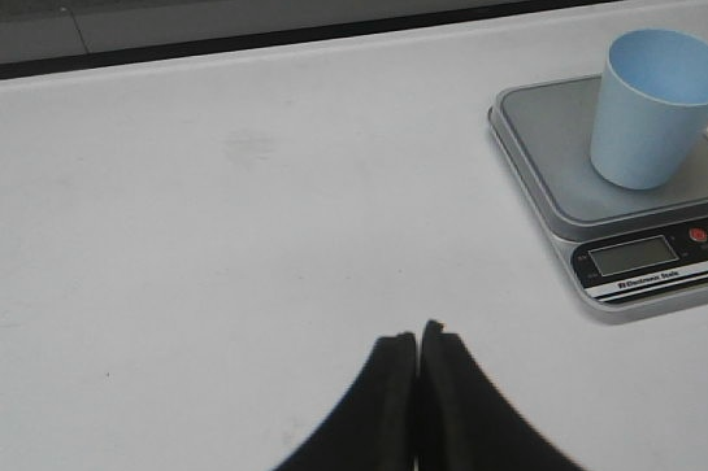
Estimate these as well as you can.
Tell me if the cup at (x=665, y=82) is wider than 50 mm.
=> Yes
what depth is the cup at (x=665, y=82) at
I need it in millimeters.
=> 421 mm
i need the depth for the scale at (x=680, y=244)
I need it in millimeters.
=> 423 mm
